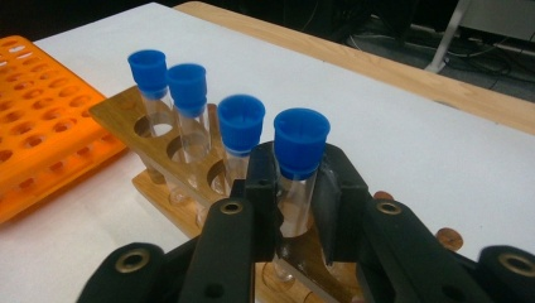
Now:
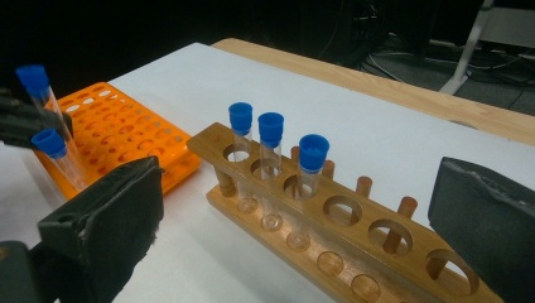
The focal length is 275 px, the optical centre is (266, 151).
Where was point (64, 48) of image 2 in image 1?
out of view
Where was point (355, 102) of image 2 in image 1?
[327, 76]
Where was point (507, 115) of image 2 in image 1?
[493, 97]
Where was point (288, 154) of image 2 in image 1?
hidden
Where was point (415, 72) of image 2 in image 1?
[395, 56]
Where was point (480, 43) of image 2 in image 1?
[459, 30]
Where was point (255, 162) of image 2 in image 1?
[176, 139]
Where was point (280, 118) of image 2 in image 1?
[200, 71]
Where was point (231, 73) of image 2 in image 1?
[189, 38]
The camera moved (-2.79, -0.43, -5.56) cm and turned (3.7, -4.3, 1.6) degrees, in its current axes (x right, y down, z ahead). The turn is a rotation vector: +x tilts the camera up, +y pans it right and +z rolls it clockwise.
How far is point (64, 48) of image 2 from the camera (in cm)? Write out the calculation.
Match in image 1: out of view, so can't triangulate
Estimated depth ≈ 88.9 cm
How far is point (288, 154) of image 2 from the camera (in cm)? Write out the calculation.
Match in image 1: hidden, so can't triangulate
Estimated depth ≈ 33.0 cm
